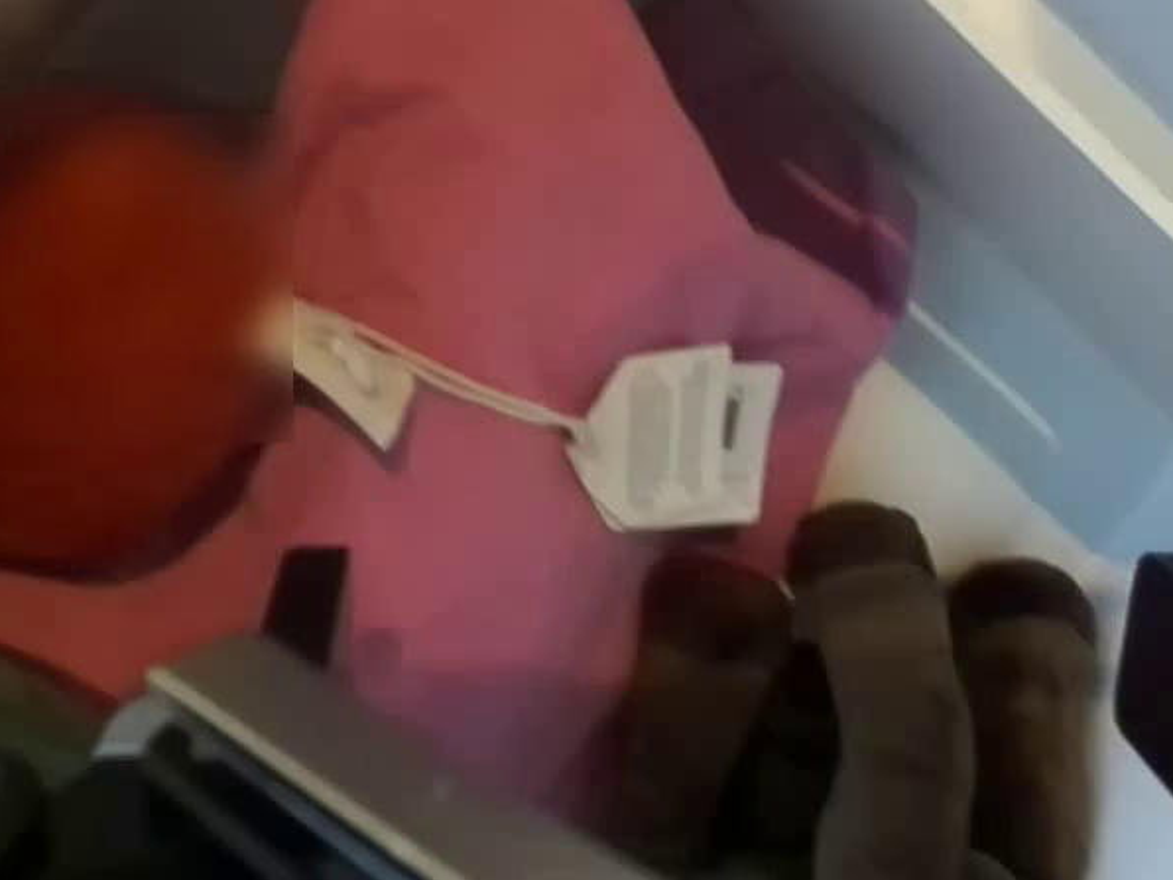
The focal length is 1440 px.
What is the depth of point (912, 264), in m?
0.327
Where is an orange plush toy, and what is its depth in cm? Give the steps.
Position in the image: (40, 270)
Edges: (25, 561), (49, 93)
Span in pixels = √((49 - 25)² + (561 - 93)²) = 469 px
Real span ≈ 7.8 cm
Distance = focal length · real span / span in pixels = 1440 · 7.8 / 469 = 23.9 cm
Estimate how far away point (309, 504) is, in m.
0.268
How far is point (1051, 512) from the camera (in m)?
0.353
